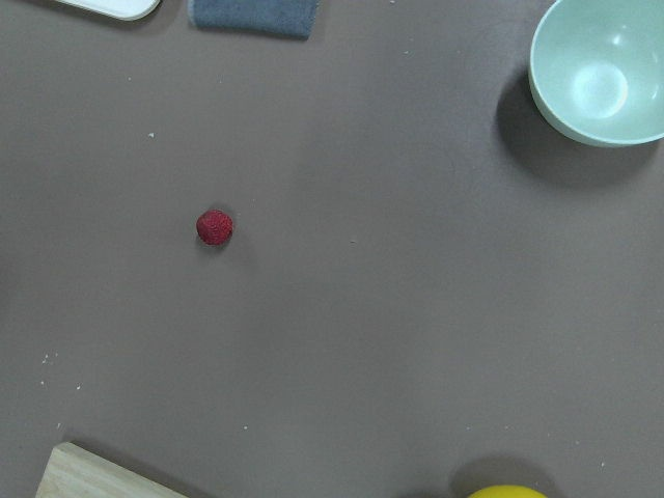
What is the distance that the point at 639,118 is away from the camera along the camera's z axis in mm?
388

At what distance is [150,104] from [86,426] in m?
0.312

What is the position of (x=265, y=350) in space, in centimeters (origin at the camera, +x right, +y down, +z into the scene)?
(-6.1, 9.2, 42.8)

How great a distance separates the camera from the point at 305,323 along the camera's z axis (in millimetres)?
426

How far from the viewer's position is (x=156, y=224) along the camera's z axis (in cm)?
45.6

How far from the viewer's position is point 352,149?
1.436 feet

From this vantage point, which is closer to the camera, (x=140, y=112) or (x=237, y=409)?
(x=237, y=409)

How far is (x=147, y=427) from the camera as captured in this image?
43.5cm

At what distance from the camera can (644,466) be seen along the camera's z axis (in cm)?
37.6

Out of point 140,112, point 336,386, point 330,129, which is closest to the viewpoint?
point 336,386

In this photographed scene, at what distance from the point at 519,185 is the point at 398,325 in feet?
0.523

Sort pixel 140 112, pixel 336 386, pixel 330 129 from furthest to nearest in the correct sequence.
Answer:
pixel 140 112
pixel 330 129
pixel 336 386

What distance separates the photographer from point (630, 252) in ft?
1.297

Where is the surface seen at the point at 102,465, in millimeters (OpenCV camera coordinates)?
(-204, 193, 423)

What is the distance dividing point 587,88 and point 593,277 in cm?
16.0

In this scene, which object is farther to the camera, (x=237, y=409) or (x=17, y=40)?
(x=17, y=40)

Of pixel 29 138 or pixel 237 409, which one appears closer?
pixel 237 409

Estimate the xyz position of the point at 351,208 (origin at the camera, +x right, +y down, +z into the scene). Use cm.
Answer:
(1.6, -3.6, 43.2)

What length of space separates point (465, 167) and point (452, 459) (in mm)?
247

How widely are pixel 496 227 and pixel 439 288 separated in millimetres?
72

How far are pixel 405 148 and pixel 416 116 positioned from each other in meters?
0.031

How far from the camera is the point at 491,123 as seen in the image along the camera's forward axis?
16.65 inches

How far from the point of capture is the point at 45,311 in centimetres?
46.1
